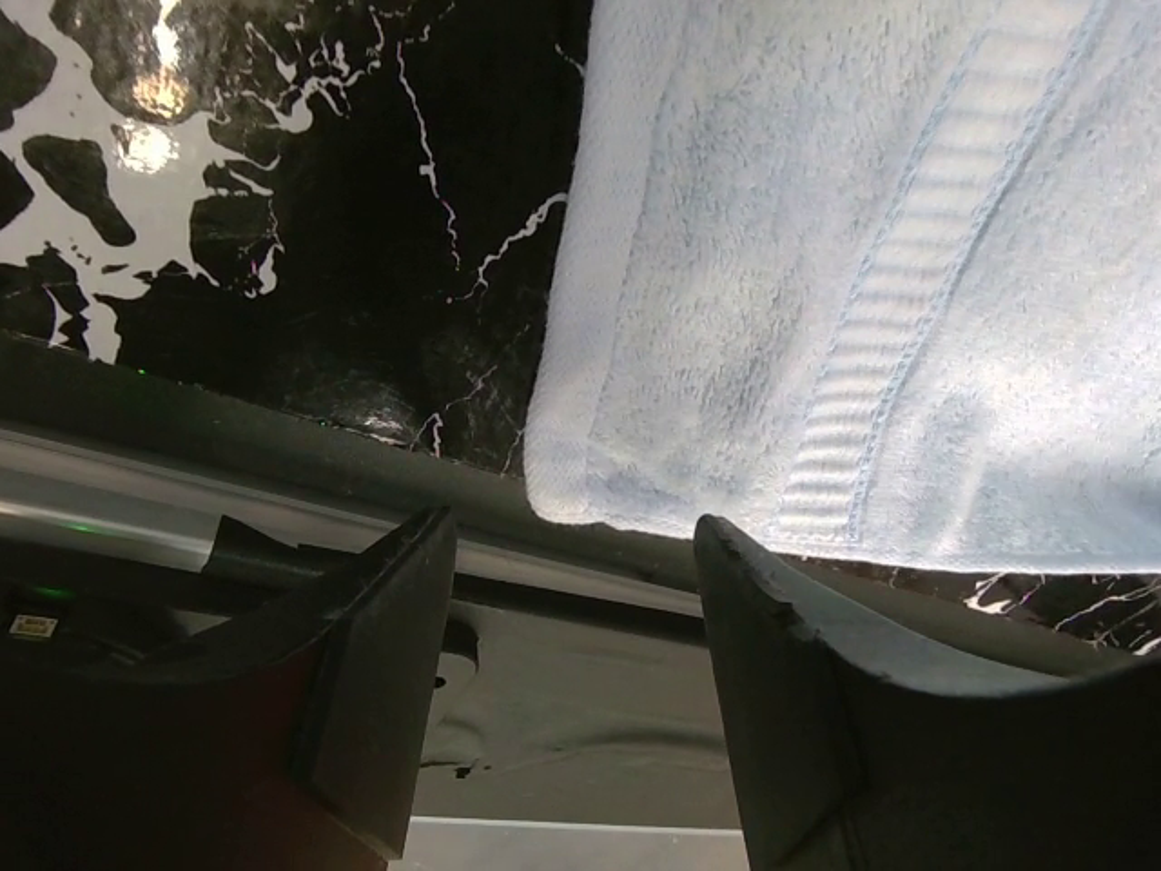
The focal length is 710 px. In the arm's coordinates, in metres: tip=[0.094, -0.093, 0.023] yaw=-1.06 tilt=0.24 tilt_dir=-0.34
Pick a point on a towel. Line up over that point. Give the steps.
Towel: pixel (857, 298)
Spot straight below the gripper: (562, 481)
Gap right in the image ≈ 0.061 m
Gap up in the image ≈ 0.041 m
Image right, in the arm's axes = (cos(yaw), sin(yaw)) = (cos(-1.06), sin(-1.06)) = (0.489, -0.872)
Image up, in the arm's axes = (-sin(yaw), cos(yaw)) = (0.872, 0.489)
Move = gap right × image right + gap up × image up = 0.061 × (0.489, -0.872) + 0.041 × (0.872, 0.489) = (0.066, -0.033) m
Target = tip + move = (0.094, -0.093) + (0.066, -0.033) = (0.160, -0.126) m
Distance to move = √(0.066² + (-0.033)²) = 0.074 m
Lined up before the move (within 0.02 m)? 0.074 ≥ 0.02, so no
